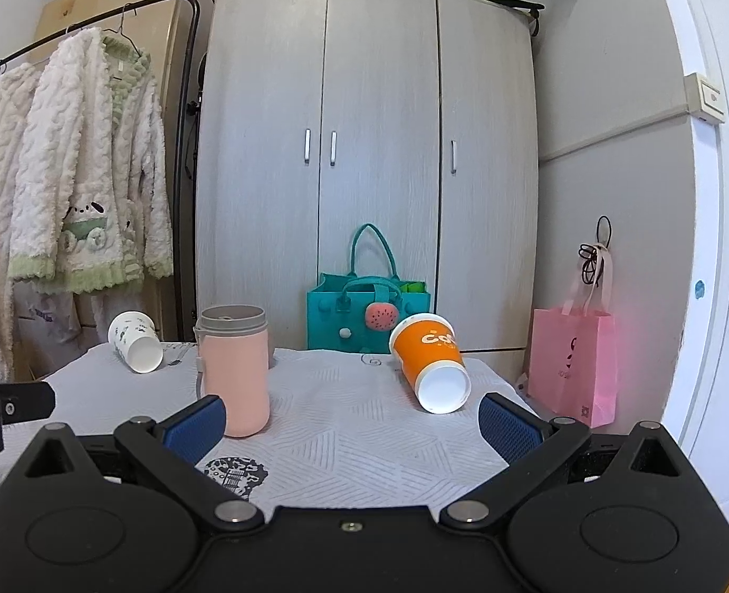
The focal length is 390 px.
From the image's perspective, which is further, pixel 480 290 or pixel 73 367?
pixel 480 290

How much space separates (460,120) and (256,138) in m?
0.61

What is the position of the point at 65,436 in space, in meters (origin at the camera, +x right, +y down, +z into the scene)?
(-0.067, 0.031, 0.064)

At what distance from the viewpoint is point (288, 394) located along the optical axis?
43.1 cm

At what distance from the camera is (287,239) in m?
1.07

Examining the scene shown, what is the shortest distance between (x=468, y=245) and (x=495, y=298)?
194 mm

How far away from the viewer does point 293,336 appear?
1.12 metres

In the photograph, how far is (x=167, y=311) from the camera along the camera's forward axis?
1214 mm

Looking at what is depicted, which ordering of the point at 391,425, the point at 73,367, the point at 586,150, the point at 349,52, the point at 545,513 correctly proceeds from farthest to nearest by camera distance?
the point at 349,52 > the point at 586,150 > the point at 73,367 > the point at 391,425 > the point at 545,513

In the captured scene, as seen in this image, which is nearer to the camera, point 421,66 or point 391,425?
point 391,425

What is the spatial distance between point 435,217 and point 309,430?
0.89m

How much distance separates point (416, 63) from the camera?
3.394ft

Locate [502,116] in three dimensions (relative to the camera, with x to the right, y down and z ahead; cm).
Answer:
(44.4, -57.7, 110.5)

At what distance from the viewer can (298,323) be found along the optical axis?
1.11 metres

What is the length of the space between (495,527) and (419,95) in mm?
1197

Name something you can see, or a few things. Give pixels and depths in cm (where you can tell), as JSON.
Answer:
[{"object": "big grey wardrobe", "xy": [373, 165], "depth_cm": 107.3}, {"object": "black clothes rack", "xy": [182, 102]}, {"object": "teal tote bag", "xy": [365, 316], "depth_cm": 91.3}, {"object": "pink gift bag", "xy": [571, 366], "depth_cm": 87.0}]

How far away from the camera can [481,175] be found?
3.700 feet

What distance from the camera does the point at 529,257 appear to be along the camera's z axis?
47.35 inches
